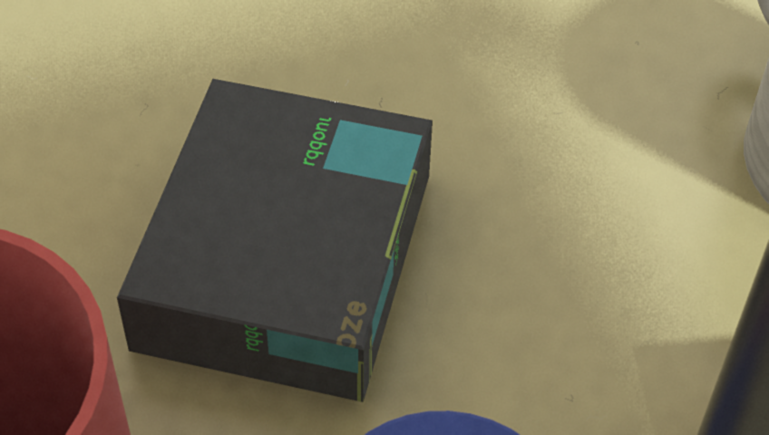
the spot at pixel (379,259) depth (from camera): 44 cm
distance camera to the box @ (279,239): 44 cm
the spot at pixel (248,190) distance from lens: 45 cm
estimated depth of the spot at pixel (19,0): 55 cm
the spot at pixel (529,271) camera range: 47 cm
straight-line distance the box @ (279,239) to the spot at pixel (19,0): 17 cm
